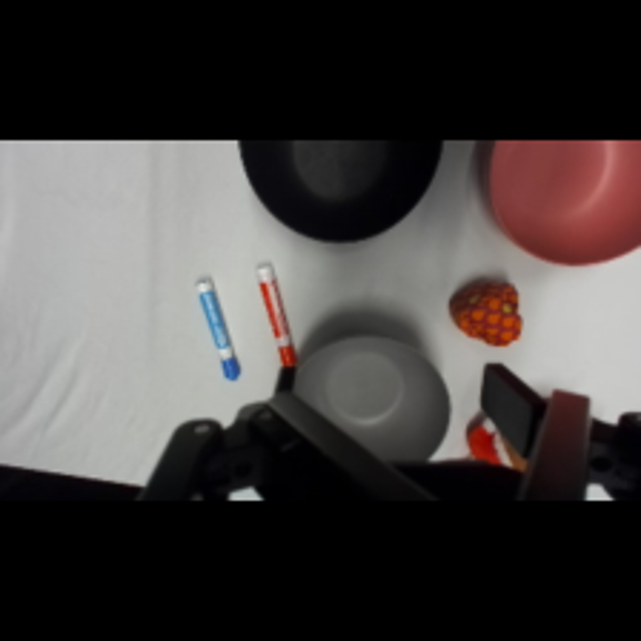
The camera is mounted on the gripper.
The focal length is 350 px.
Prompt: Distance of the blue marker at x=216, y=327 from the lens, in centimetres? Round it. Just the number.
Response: 40

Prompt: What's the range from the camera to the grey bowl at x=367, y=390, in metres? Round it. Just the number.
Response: 0.42

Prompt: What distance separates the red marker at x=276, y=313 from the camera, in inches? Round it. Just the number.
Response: 15

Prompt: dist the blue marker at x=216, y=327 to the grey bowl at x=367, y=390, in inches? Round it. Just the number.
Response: 8

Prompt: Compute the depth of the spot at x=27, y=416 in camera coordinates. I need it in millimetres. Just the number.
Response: 466

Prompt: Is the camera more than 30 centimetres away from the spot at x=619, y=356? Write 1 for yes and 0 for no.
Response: 1

